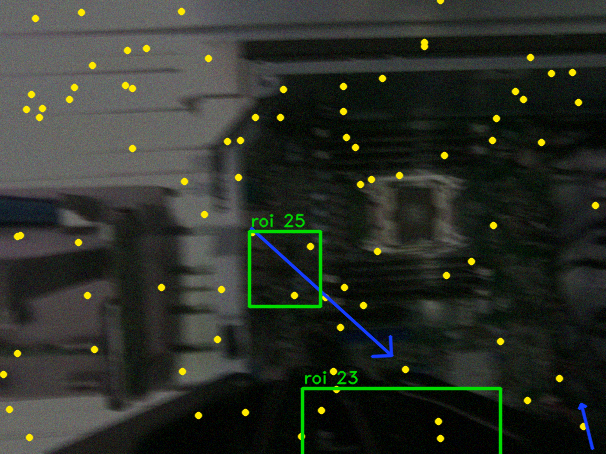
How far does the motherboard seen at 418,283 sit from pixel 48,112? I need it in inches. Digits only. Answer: 15.9
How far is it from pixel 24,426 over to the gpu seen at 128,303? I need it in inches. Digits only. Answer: 8.2
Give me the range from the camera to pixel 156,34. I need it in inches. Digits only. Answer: 14.3
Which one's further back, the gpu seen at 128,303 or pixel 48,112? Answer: pixel 48,112
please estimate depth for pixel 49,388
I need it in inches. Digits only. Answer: 14.5
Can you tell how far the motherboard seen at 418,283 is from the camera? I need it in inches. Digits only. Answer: 14.3
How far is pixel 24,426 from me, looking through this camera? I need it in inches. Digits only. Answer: 14.9
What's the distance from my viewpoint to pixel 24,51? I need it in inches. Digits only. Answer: 14.3
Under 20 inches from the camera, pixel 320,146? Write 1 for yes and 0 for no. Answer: 1
